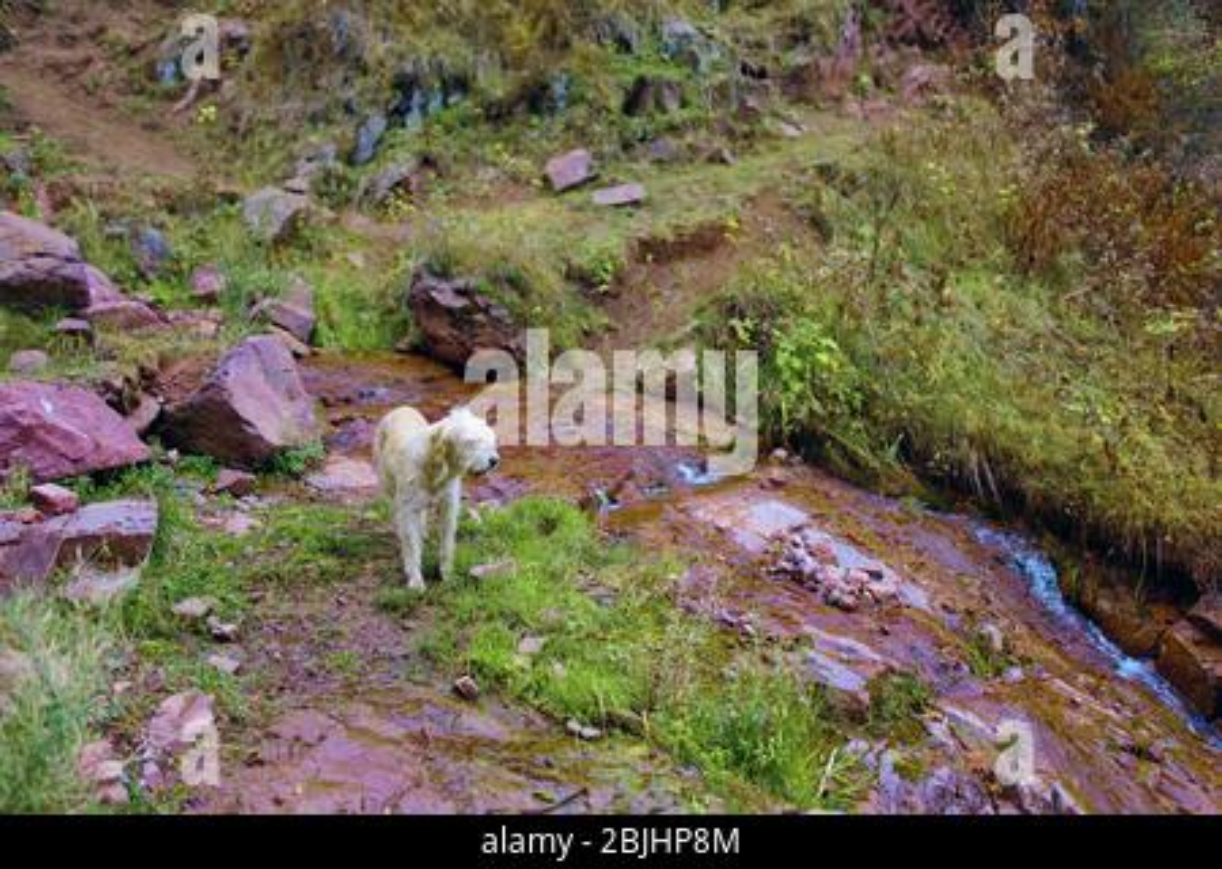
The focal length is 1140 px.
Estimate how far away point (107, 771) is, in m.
3.936
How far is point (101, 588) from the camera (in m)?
5.090
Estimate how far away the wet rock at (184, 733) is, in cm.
423.4
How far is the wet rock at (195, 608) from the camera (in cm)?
519.1
